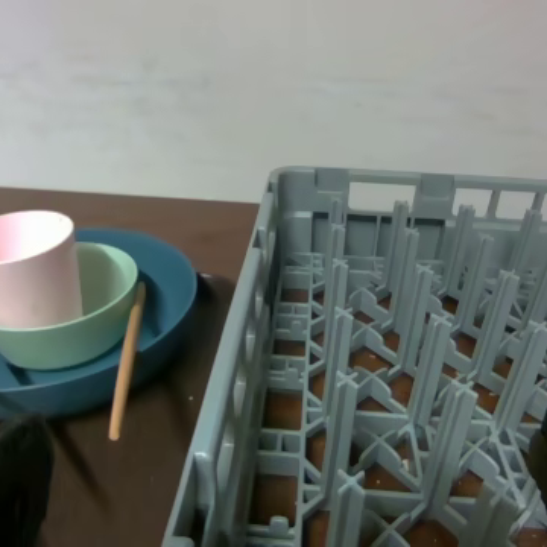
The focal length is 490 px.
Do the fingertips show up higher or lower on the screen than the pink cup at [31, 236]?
Lower
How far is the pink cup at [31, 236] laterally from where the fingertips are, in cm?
18.1cm left
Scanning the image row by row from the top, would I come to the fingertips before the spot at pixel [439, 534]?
Yes
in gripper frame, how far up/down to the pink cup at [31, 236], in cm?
5.1cm down
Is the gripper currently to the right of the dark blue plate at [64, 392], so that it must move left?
Yes
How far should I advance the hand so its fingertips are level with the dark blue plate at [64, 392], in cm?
15.5cm
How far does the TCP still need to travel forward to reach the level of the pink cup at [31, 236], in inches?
10.0in
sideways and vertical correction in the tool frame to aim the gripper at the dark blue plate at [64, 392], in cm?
12.7cm left, 10.9cm down
